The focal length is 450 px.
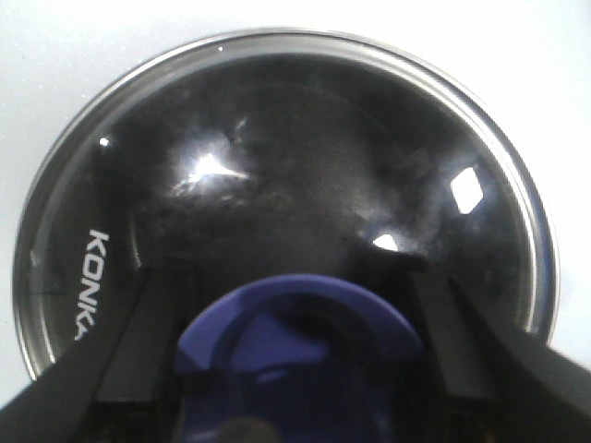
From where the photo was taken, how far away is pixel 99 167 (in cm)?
13.9

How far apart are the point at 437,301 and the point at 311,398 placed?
35mm

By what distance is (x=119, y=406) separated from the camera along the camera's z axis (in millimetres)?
73

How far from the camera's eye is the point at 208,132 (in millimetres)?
136

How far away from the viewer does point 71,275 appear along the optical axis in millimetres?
144

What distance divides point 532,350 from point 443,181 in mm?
66

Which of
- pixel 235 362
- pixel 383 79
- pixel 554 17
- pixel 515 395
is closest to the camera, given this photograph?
pixel 515 395

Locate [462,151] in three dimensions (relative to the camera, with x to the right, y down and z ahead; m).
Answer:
(0.050, -0.015, 0.137)

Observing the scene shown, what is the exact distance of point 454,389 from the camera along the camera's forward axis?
0.079 metres

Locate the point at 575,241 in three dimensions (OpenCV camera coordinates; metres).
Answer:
(0.149, 0.022, 0.244)

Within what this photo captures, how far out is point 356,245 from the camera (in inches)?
5.41

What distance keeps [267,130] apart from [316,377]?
72mm

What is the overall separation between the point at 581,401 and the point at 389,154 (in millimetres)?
86

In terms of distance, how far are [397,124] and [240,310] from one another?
0.251ft

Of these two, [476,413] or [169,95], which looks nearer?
[476,413]

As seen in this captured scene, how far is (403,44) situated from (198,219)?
140 mm

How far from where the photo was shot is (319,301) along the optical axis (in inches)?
3.83

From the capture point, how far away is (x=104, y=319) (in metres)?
0.090

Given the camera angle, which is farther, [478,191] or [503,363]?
[478,191]

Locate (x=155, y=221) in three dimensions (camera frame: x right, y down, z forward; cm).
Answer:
(-4.2, 0.6, 13.7)

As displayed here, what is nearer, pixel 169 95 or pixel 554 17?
pixel 169 95

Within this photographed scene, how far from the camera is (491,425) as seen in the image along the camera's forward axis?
79 millimetres

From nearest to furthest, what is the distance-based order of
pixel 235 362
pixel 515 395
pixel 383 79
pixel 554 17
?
pixel 515 395 → pixel 235 362 → pixel 383 79 → pixel 554 17
